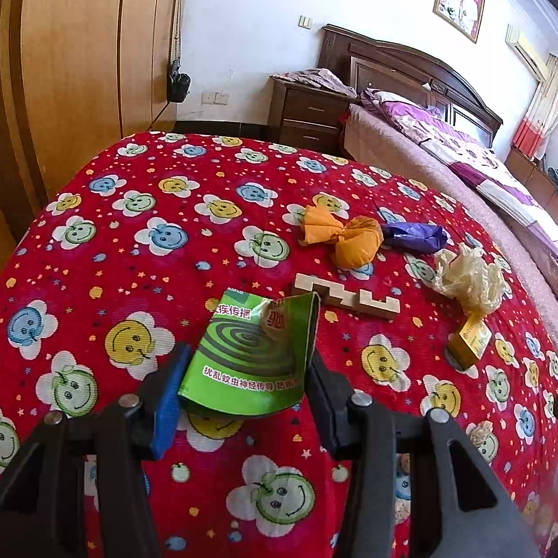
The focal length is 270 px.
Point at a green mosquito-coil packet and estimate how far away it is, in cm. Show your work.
Location: (252, 353)
Endpoints: (200, 340), (308, 361)
Span in the image = sqrt((308 - 200)**2 + (361 - 340)**2) = 110 px
Physical span ~ 4.4 cm
Distance from the camera = focal length * physical span / span in the image = 270 * 4.4 / 110 = 10.8 cm
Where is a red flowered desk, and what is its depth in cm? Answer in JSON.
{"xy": [146, 269], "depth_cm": 16.9}
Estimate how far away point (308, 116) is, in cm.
138.3
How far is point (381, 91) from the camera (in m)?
1.235
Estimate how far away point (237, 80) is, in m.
1.448
